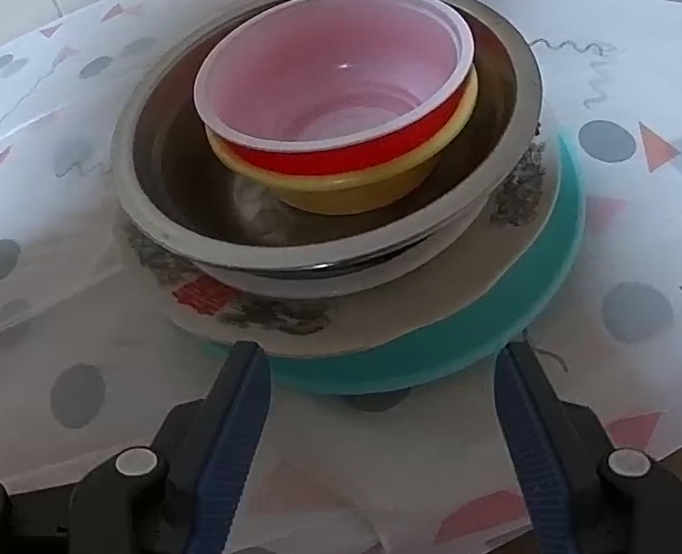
[request] the depth at the surface at 183,546? Answer in a sentence.
[reply] Its depth is about 71 mm.
[request] In this picture, how far from the camera is the round teal plate located at 540,290? Answer in a sentence.
[reply] That's 210 mm.
[request] Can you tell how far the surface at 260,76 is from the camera? Answer in a sentence.
[reply] That's 237 mm.
[request] Could you estimate how far the surface at 405,547 is from the camera? Tell me briefly.
[reply] About 191 mm from the camera.
[request] Give me the range from the camera to the surface at 409,396. Tell me briefly.
[reply] Close to 221 mm.
[request] The surface at 573,259 is less than 400 mm from camera, true? Write 1 for yes and 0 for no.
[reply] 1
[request] Which has the larger depth value, the surface at 508,373 or the surface at 479,492? Answer in a sentence.
[reply] The surface at 479,492 sits farther back.
